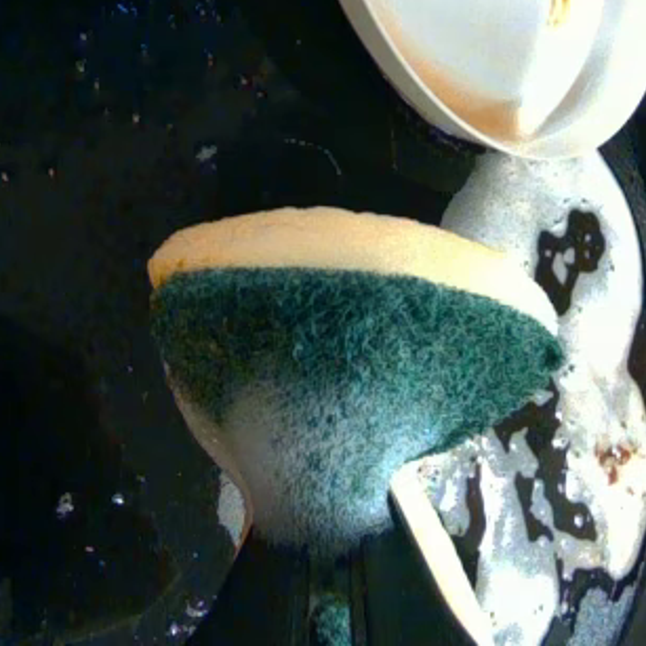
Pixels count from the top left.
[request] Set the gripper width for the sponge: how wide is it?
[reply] 1.7 in
